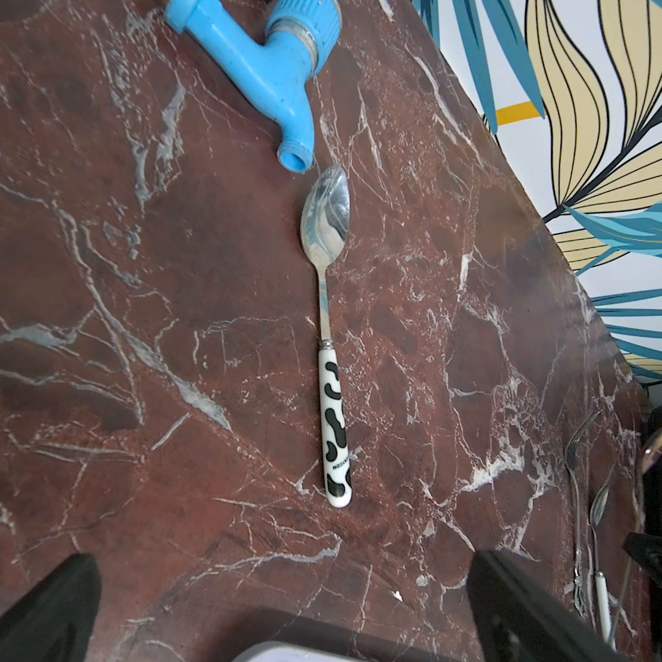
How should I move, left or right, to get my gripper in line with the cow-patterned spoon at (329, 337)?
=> right
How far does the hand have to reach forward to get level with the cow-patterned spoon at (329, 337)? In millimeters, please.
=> 146 mm
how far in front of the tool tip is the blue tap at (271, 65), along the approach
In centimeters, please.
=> 18 cm
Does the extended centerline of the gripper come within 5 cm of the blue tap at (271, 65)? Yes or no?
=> no
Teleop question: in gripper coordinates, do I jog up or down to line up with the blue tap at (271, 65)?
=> up
